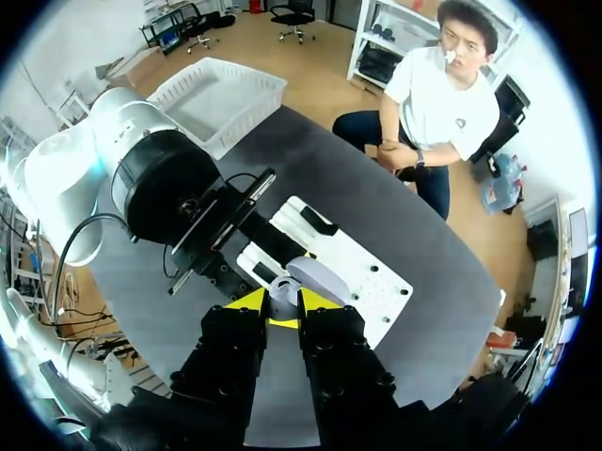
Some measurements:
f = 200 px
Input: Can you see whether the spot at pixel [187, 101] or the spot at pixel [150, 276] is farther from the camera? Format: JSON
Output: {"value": "spot at pixel [187, 101]"}
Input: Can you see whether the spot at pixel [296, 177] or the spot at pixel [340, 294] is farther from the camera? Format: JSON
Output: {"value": "spot at pixel [296, 177]"}
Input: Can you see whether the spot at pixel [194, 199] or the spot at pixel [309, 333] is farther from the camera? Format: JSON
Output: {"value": "spot at pixel [194, 199]"}
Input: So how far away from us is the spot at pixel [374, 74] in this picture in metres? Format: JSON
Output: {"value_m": 1.331}
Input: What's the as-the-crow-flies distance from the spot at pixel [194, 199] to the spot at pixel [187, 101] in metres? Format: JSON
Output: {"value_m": 0.549}
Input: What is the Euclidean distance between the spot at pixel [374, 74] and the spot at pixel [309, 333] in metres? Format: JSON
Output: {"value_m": 2.001}
